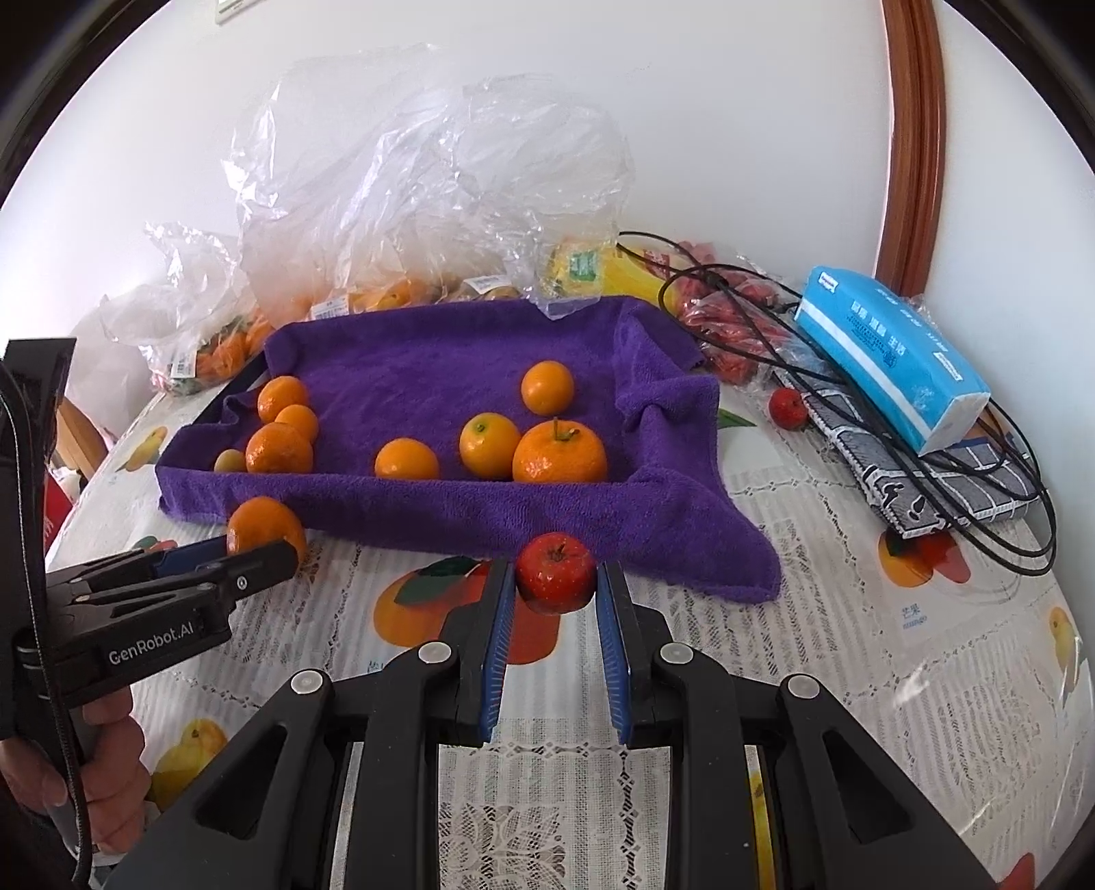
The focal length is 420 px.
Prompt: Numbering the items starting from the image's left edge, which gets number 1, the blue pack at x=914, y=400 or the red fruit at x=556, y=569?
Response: the red fruit

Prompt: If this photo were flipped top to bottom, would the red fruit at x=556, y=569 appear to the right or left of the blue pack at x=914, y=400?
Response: left

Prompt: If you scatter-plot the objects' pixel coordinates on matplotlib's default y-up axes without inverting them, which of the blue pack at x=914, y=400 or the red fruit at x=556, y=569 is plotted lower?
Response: the blue pack

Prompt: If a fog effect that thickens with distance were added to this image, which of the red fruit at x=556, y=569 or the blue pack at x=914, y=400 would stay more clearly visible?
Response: the red fruit

